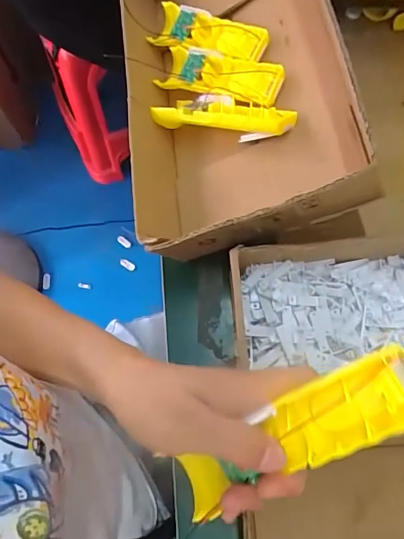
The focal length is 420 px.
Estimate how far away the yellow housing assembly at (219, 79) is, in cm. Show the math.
Endpoints: (171, 66), (282, 86)
Physical size ≈ 13.2 cm
Apparent size = √((282 − 171)² + (86 − 66)²) = 113 px
Distance from the camera = focal length × physical size ÷ apparent size = 420 × 13.2 ÷ 113 = 49.1 cm
